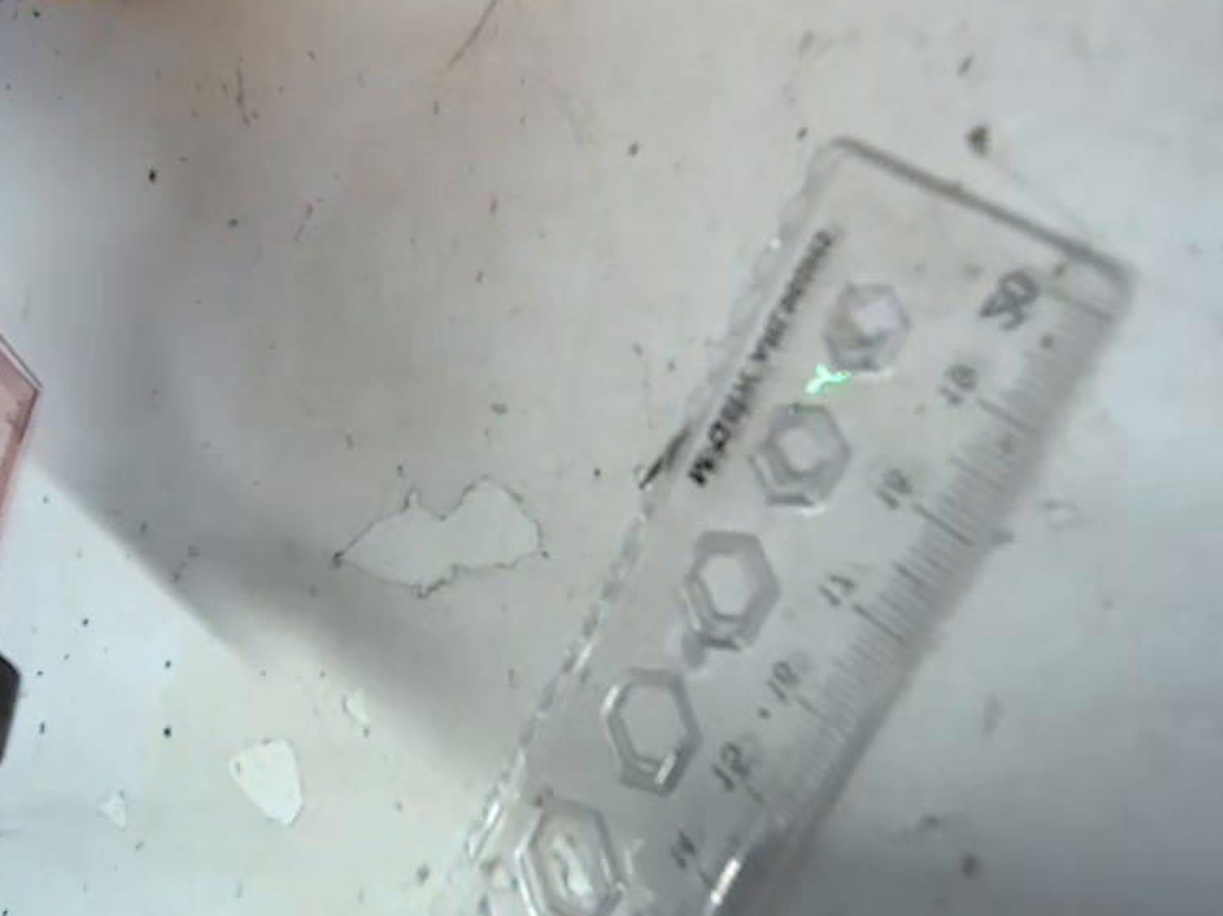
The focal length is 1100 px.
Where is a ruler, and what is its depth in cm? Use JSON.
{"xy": [920, 327], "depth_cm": 10.1}
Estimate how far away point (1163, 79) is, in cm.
8.9
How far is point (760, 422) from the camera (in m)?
0.112
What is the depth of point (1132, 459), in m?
0.088
